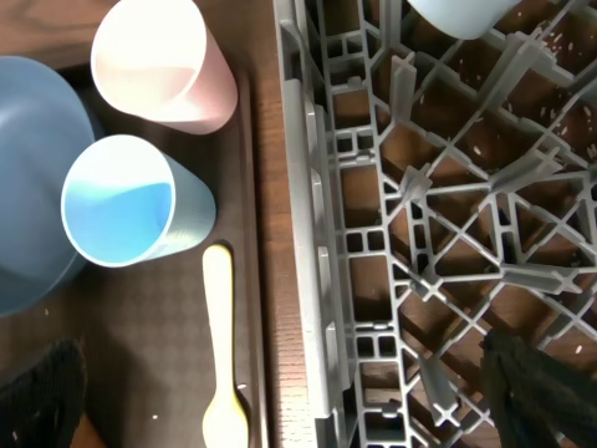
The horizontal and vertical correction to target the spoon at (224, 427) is 1.4 inches left and 7.1 inches down.
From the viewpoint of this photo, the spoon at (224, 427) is 11.2 inches away.
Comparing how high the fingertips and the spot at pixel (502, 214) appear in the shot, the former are lower.
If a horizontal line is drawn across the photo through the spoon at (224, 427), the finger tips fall above it.
